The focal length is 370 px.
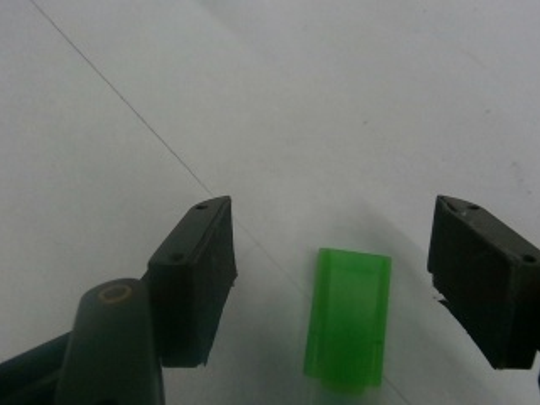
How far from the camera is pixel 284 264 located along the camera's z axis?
131 mm

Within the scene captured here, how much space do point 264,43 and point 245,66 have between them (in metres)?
0.013

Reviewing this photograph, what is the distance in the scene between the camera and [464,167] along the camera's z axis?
0.129 metres

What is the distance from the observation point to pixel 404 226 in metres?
0.128

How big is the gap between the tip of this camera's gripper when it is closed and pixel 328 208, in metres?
0.022

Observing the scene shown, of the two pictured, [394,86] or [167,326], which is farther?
[394,86]

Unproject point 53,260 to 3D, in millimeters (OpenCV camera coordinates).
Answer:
(-79, 21, 141)

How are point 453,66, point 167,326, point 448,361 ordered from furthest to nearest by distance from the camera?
point 453,66 > point 448,361 > point 167,326

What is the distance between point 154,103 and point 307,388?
0.120 meters

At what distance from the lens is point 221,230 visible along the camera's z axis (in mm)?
91

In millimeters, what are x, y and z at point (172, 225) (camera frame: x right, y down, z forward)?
(-35, 8, 138)

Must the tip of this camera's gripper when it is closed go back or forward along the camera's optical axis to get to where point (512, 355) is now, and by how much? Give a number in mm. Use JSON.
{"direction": "back", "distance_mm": 44}

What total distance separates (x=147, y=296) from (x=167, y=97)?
102mm

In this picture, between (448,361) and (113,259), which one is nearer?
(448,361)

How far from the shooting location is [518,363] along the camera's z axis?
68mm

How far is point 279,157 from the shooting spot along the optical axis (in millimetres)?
139

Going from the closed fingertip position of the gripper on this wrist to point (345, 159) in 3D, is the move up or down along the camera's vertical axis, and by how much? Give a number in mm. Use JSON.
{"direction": "up", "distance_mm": 22}

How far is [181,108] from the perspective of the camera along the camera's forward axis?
0.147 metres

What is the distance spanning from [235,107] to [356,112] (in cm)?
4.7

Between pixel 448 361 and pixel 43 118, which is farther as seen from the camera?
pixel 43 118

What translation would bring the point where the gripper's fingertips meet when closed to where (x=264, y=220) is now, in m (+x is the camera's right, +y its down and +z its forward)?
(-0.020, 0.000, 0.023)

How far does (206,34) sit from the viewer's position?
152mm

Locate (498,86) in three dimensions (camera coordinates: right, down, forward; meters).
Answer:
(0.088, -0.045, 0.134)

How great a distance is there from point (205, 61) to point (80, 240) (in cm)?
8.4

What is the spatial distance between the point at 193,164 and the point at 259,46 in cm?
5.5

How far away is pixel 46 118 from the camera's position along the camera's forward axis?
0.153 m

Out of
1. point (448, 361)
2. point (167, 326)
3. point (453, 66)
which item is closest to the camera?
point (167, 326)
